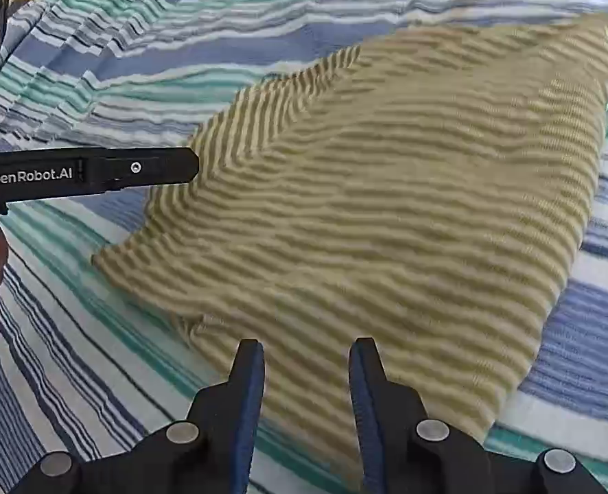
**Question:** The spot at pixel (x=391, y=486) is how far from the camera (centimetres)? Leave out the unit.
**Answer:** 6.8

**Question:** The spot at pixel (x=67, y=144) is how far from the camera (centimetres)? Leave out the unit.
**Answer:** 45.1

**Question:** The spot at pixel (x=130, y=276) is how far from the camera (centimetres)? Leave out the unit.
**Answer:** 22.6

